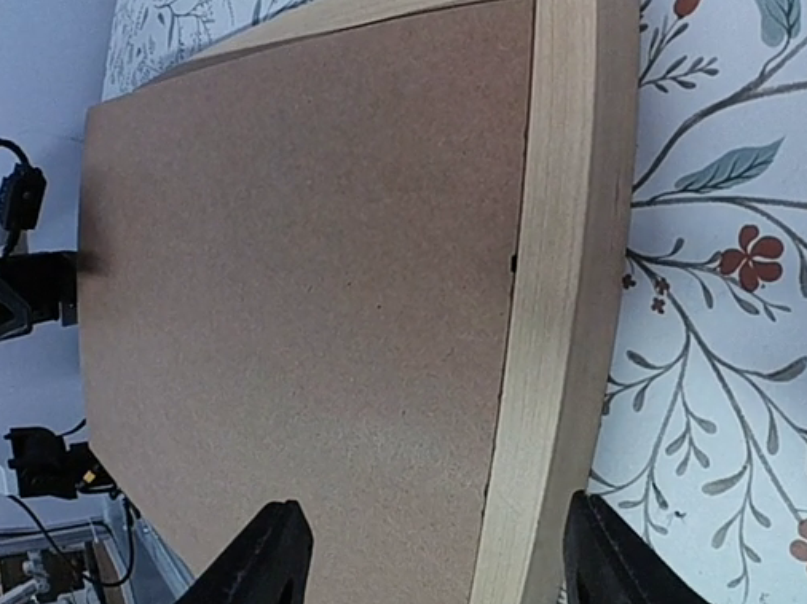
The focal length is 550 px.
Aiming the tool tip at the brown backing board at (300, 207) without moving forward requires 4.5 cm left and 2.1 cm up.
The along-axis distance from the fingertips to the brown backing board at (300, 207) works out to 11.3 cm.
